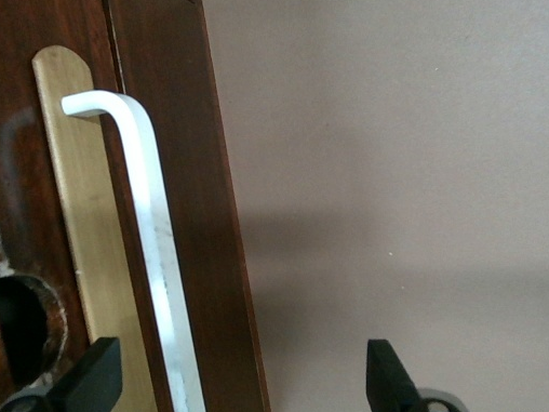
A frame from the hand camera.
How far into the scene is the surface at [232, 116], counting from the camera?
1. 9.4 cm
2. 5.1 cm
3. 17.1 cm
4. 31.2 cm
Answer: 4
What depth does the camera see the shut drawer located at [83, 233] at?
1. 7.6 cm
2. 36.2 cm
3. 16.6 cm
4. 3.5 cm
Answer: 3
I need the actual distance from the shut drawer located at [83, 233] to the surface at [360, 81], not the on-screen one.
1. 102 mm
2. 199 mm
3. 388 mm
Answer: 2
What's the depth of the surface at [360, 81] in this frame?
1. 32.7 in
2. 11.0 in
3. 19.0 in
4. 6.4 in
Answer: 2
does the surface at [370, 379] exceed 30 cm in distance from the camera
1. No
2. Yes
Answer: 1
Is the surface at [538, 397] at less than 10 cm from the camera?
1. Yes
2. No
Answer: 2
